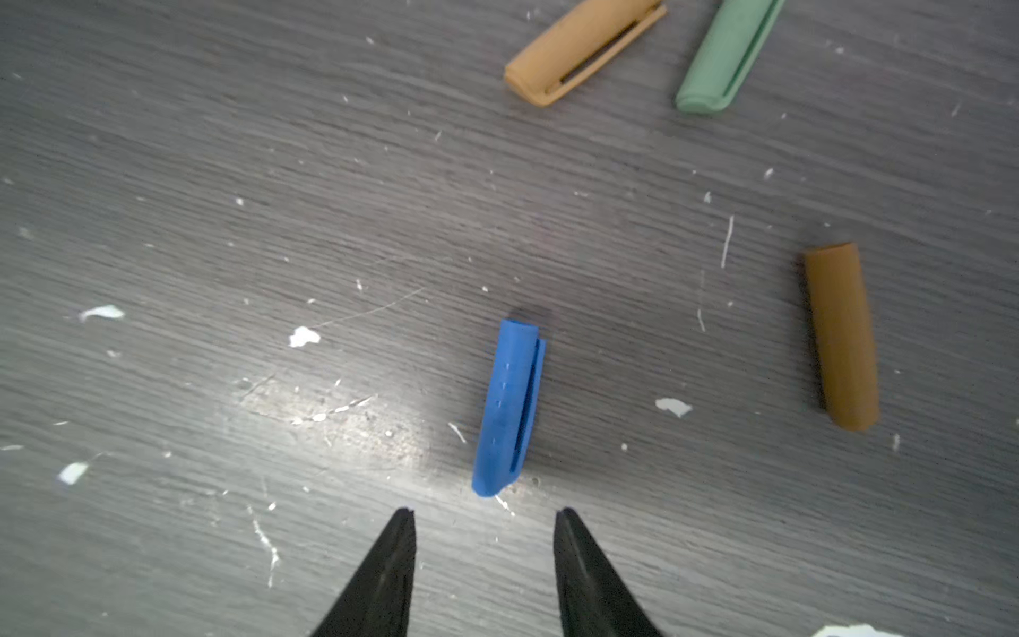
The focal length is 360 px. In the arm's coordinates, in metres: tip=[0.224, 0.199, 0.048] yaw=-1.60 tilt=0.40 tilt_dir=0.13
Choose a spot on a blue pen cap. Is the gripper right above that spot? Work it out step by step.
Blue pen cap: pixel (510, 407)
Spot straight below the gripper: (488, 473)
Gap right in the image ≈ 0.008 m
Gap up in the image ≈ 0.022 m
Image right, in the arm's axes = (cos(yaw), sin(yaw)) = (cos(-1.60), sin(-1.60)) = (-0.029, -1.000)
Image up, in the arm's axes = (-sin(yaw), cos(yaw)) = (1.000, -0.029)
Move = gap right × image right + gap up × image up = 0.008 × (-0.029, -1.000) + 0.022 × (1.000, -0.029) = (0.022, -0.009) m
New position = tip + move = (0.224, 0.199) + (0.022, -0.009) = (0.246, 0.190) m
Length of the move = √(0.022² + (-0.009)²) = 0.024 m
Lined up (within 0.02 m)? 0.024 ≥ 0.02, so no
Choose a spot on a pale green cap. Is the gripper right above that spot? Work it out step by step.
Pale green cap: pixel (723, 54)
Spot straight below the gripper: (488, 473)
Gap right in the image ≈ 0.072 m
Gap up in the image ≈ 0.125 m
Image right, in the arm's axes = (cos(yaw), sin(yaw)) = (cos(-1.60), sin(-1.60)) = (-0.029, -1.000)
Image up, in the arm's axes = (-sin(yaw), cos(yaw)) = (1.000, -0.029)
Move = gap right × image right + gap up × image up = 0.072 × (-0.029, -1.000) + 0.125 × (1.000, -0.029) = (0.123, -0.076) m
New position = tip + move = (0.224, 0.199) + (0.123, -0.076) = (0.347, 0.123) m
Length of the move = √(0.123² + (-0.076)²) = 0.145 m
Lined up (within 0.02 m)? 0.145 ≥ 0.02, so no
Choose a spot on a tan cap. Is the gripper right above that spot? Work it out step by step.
Tan cap: pixel (585, 51)
Spot straight below the gripper: (488, 473)
Gap right in the image ≈ 0.031 m
Gap up in the image ≈ 0.128 m
Image right, in the arm's axes = (cos(yaw), sin(yaw)) = (cos(-1.60), sin(-1.60)) = (-0.029, -1.000)
Image up, in the arm's axes = (-sin(yaw), cos(yaw)) = (1.000, -0.029)
Move = gap right × image right + gap up × image up = 0.031 × (-0.029, -1.000) + 0.128 × (1.000, -0.029) = (0.127, -0.035) m
New position = tip + move = (0.224, 0.199) + (0.127, -0.035) = (0.351, 0.164) m
Length of the move = √(0.127² + (-0.035)²) = 0.132 m
Lined up (within 0.02 m)? 0.132 ≥ 0.02, so no
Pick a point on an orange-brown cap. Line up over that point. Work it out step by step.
Orange-brown cap: pixel (839, 335)
Spot straight below the gripper: (488, 473)
Gap right in the image ≈ 0.116 m
Gap up in the image ≈ 0.044 m
Image right, in the arm's axes = (cos(yaw), sin(yaw)) = (cos(-1.60), sin(-1.60)) = (-0.029, -1.000)
Image up, in the arm's axes = (-sin(yaw), cos(yaw)) = (1.000, -0.029)
Move = gap right × image right + gap up × image up = 0.116 × (-0.029, -1.000) + 0.044 × (1.000, -0.029) = (0.041, -0.117) m
New position = tip + move = (0.224, 0.199) + (0.041, -0.117) = (0.265, 0.082) m
Length of the move = √(0.041² + (-0.117)²) = 0.124 m
Already lined up (within 0.02 m)? 0.124 ≥ 0.02, so no
